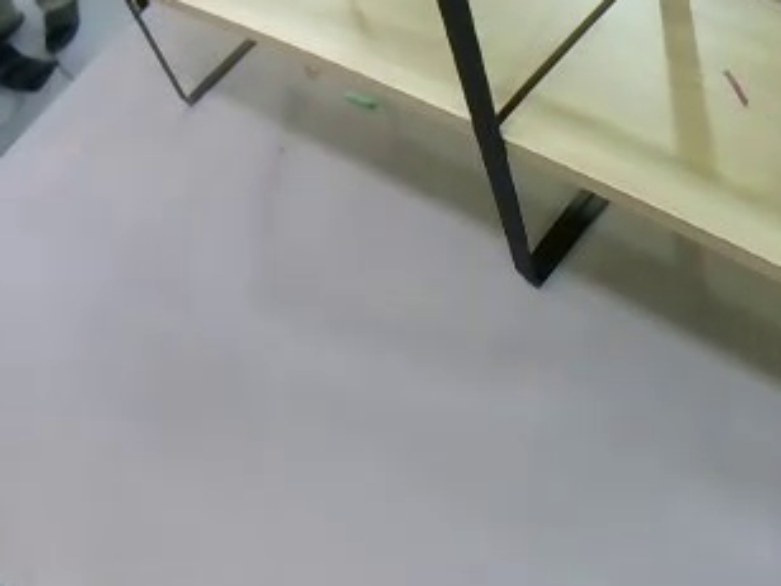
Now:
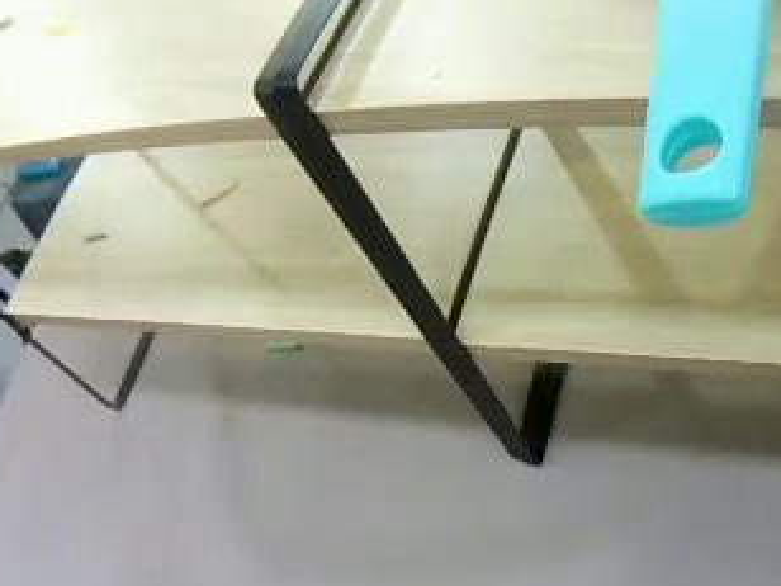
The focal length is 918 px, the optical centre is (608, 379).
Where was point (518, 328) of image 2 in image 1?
[557, 142]
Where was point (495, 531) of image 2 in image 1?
[473, 328]
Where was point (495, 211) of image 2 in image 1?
[582, 37]
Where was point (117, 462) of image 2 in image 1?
[170, 150]
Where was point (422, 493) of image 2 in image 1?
[424, 271]
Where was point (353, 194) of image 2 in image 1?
out of view
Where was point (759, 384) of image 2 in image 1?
[764, 294]
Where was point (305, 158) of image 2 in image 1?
out of view
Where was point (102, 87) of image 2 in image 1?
out of view
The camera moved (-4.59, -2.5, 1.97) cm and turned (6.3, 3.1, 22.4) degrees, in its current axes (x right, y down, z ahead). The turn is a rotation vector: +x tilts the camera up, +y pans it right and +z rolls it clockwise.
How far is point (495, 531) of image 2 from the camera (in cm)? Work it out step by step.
In image 1: (473, 328)
Lens distortion: small
Without the rotation = (473, 328) rotated by (-6.3, -3.1, -22.4) degrees = (433, 492)
Shift in x = 433 - 495 = -62 px
Pixels from centre = 433 - 608 = -175 px
Depth = (focal length * move right - pixels from centre * move ahead) / shift = (918 * (-4.59) - (-175) * 1.97) / (-62) = (-4213.62 - (-344.75)) / (-62) = -3868.87 / (-62) = 62.4 cm
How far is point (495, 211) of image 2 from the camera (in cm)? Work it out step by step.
In image 1: (582, 37)
Lens distortion: too large to triangulate
Depth by eye ≈ 54.4 cm
